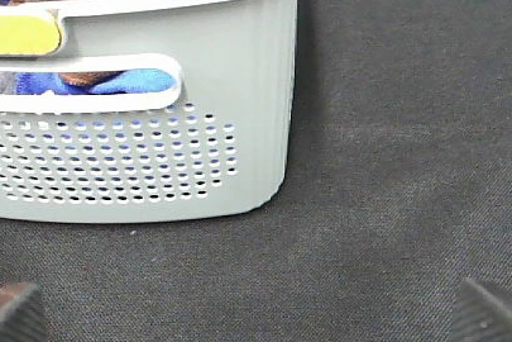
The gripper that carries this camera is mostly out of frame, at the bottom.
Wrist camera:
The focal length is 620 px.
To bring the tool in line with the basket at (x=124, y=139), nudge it left.
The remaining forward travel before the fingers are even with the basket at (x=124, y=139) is 23.7 centimeters.
